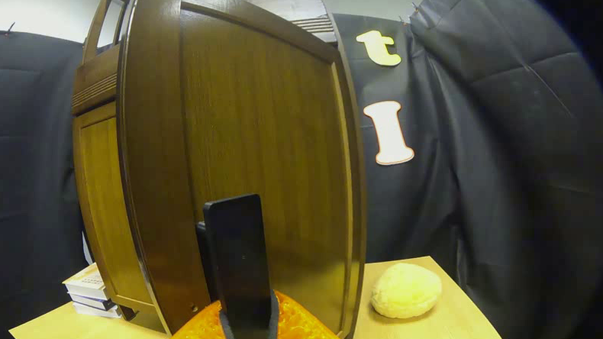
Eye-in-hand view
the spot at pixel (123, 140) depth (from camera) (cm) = 11
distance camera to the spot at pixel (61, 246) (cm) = 63
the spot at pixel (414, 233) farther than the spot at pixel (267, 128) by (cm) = 80
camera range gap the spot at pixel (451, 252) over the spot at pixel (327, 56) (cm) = 57
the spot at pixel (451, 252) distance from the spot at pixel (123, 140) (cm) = 115
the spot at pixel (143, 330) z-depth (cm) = 38
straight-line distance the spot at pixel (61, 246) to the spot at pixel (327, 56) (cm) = 125
